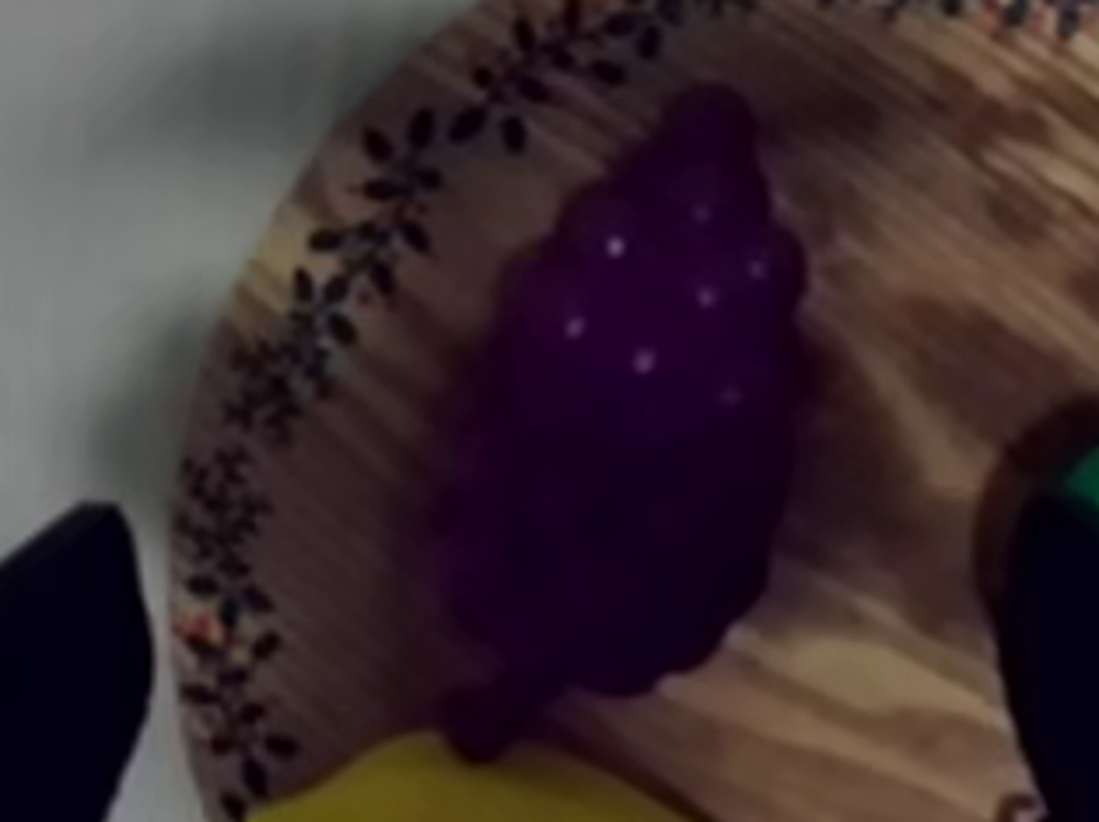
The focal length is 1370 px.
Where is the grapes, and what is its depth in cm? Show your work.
Pixel: (624, 411)
Edges: (600, 694), (644, 139)
Span in the image = √((644 − 600)² + (694 − 139)²) = 557 px
Physical span ≈ 10.4 cm
Depth = focal length × physical span ÷ span in the image = 1370 × 10.4 ÷ 557 = 25.6 cm
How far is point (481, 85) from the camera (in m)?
0.279
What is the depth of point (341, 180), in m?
0.280
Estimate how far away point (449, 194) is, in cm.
27.8
